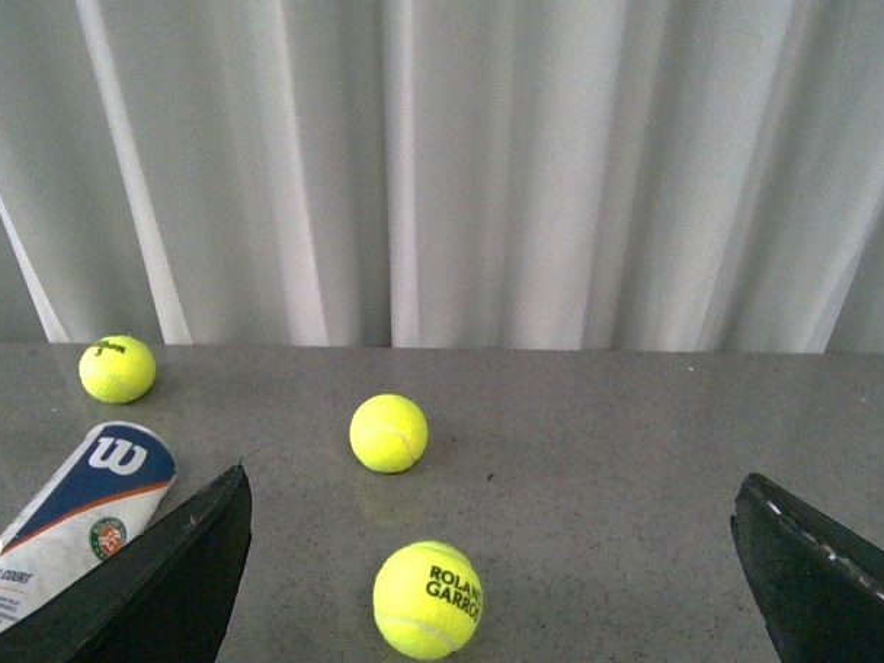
Input: How far does the arm still need to advance before the fingertips are even with the can at pixel x=103, y=495, in mm? Just the number.
Output: 226
Input: In the wrist camera, up or down from the end effector centerline, how far is the can at pixel x=103, y=495, in mm? Just the number. Use signs: + is up.
Output: -219
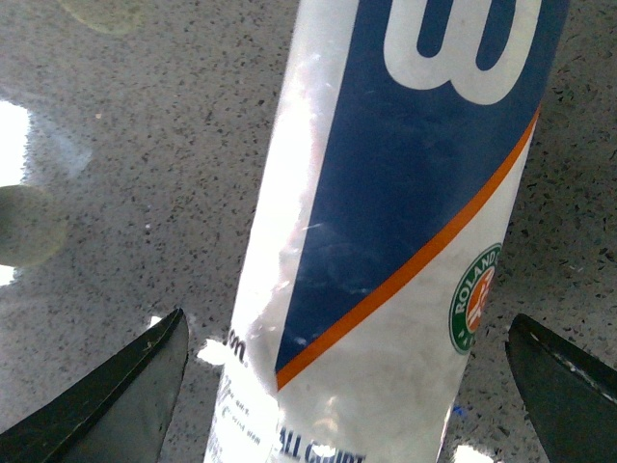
Input: In the wrist camera, up or down from the end effector centerline, how far is the can at pixel x=410, y=103, in mm? Just the number. Positive means up.
Output: 54
